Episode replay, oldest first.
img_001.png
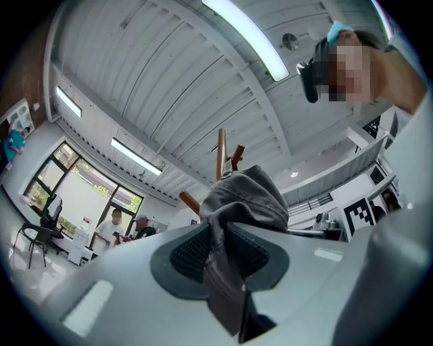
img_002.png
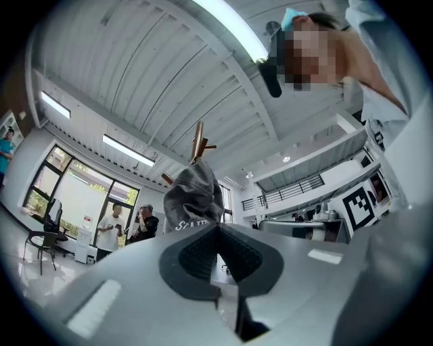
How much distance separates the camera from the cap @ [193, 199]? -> 0.6 ft
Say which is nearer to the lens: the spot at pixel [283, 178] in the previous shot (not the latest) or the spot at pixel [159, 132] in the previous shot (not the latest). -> the spot at pixel [159, 132] in the previous shot (not the latest)
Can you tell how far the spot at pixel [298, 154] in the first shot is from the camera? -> 5.6 ft
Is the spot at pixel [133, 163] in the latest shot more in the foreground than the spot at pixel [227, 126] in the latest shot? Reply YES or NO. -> NO
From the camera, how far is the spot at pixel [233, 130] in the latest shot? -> 6.2 ft
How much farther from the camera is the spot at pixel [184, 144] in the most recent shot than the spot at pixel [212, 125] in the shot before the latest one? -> 1.6 ft
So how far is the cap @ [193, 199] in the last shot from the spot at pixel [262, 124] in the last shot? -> 6.7 ft
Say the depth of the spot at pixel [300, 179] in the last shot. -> 4.6 ft
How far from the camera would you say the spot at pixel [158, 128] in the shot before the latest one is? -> 5.5 ft
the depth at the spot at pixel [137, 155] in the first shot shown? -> 5.5 ft
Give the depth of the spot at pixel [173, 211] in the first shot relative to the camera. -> 12.4 ft
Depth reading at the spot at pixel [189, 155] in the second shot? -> 8.0 ft
